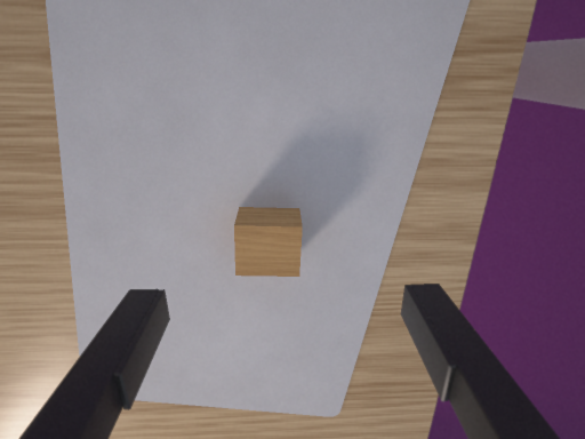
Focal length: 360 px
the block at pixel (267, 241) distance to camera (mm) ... 260
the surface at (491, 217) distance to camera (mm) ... 1211
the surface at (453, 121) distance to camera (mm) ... 265
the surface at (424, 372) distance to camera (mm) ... 368
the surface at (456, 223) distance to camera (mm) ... 300
